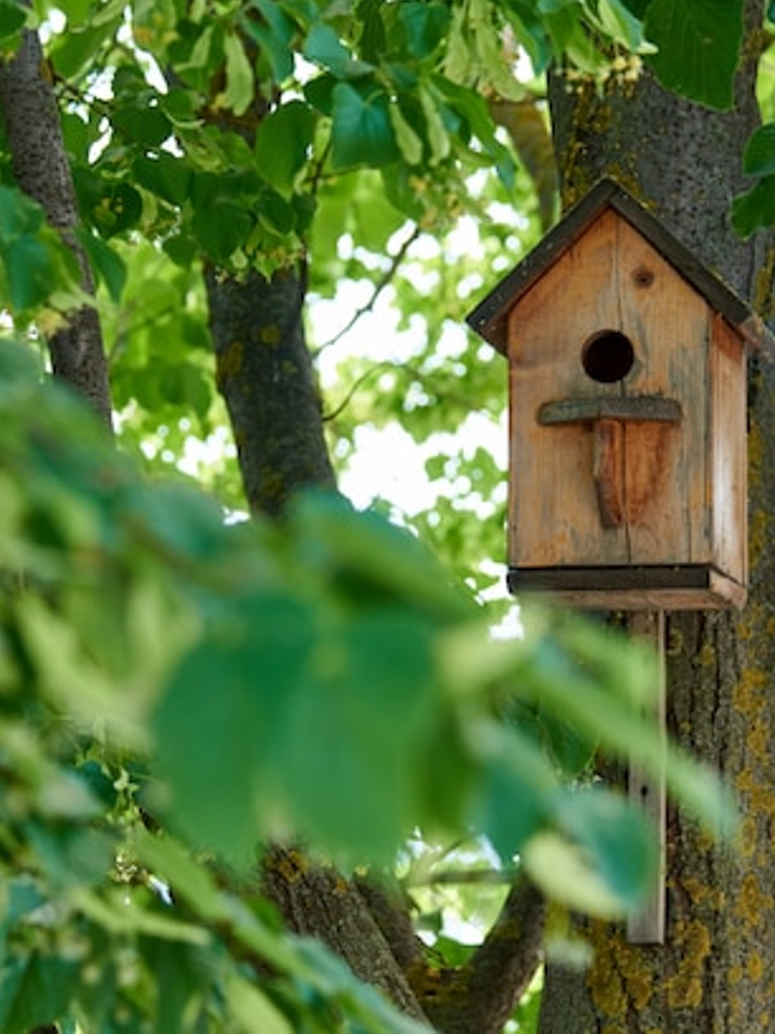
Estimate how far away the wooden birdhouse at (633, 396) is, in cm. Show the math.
Edge pixels: (609, 179), (609, 610)
Actual span ~ 30.6 cm
Span in pixels = 610 - 179 = 431 px
Focal length ~ 10570 px
Distance from the camera = focal length * actual span / span in pixels = 10570 * 30.6 / 431 = 750.4 cm
